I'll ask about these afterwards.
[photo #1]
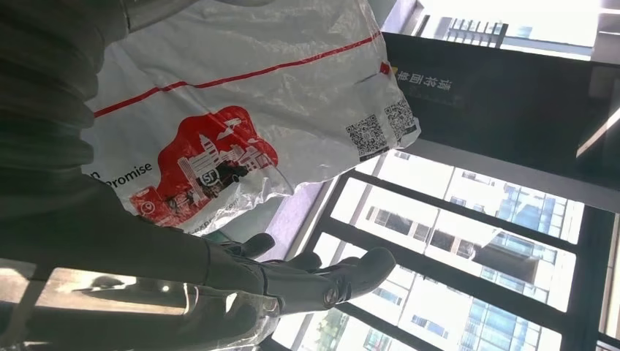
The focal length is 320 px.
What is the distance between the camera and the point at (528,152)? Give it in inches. 10.7 inches
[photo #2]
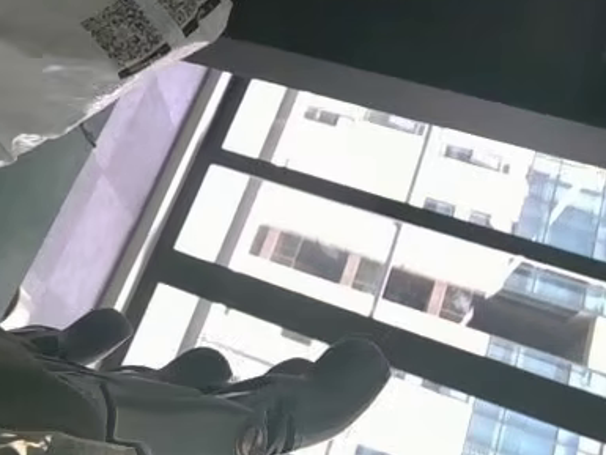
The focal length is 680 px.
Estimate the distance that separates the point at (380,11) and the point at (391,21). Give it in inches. 0.3 inches
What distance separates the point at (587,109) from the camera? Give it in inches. 12.7 inches
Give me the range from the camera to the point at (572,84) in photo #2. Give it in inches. 12.8 inches
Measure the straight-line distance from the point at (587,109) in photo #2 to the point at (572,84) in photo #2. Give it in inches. 0.5 inches
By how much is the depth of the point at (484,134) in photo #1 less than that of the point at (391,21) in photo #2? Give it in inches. 2.0 inches
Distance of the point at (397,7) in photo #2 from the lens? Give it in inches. 13.3 inches
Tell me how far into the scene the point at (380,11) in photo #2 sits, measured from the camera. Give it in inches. 13.3 inches
